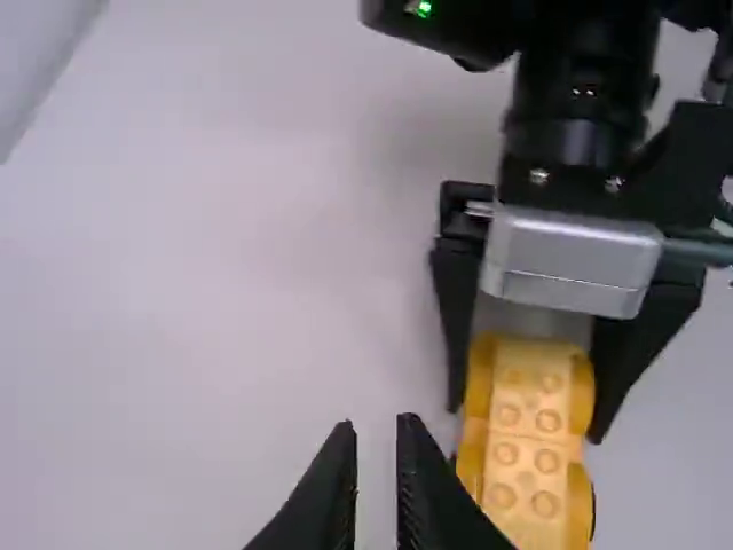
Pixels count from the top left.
In the pointing direction, the distance still to close between the jaws and the yellow car @ <528, 447> is 2.4 inches.
I need to move sideways to line up with the yellow car @ <528, 447>, and the move is 2.4 inches right.
To line up on the yellow car @ <528, 447>, the camera view shows the gripper should go down.
